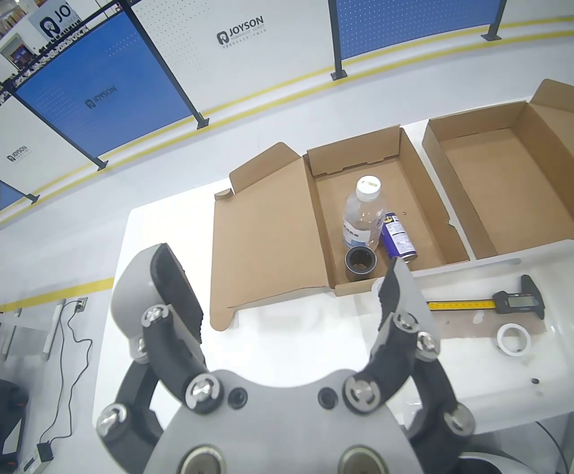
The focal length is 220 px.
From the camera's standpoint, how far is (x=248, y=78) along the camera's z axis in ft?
6.669

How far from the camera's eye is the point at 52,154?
97.42 inches

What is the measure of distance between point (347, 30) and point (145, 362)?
2.613m

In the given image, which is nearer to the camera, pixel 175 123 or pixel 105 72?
pixel 105 72

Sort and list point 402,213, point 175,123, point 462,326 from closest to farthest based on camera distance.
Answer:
point 462,326, point 402,213, point 175,123

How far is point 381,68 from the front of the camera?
6.200 ft

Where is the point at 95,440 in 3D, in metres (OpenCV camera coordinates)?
(-1.141, 1.171, 1.151)

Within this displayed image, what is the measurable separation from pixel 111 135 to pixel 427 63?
10.944 ft

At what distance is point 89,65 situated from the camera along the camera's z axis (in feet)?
5.660

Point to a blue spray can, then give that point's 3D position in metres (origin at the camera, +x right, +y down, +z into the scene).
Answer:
(399, 238), at (0.204, -0.016, 0.373)

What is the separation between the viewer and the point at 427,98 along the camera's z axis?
160.7cm

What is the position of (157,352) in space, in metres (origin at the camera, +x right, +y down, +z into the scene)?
(-0.044, 0.036, 0.072)

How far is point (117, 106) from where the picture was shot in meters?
2.087

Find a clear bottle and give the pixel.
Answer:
(363, 212)

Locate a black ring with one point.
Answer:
(359, 264)

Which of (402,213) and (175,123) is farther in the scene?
(175,123)

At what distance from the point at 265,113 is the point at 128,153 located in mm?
1776

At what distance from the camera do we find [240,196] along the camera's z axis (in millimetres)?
555

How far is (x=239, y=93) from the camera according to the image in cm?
214.4

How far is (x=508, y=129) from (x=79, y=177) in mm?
4007
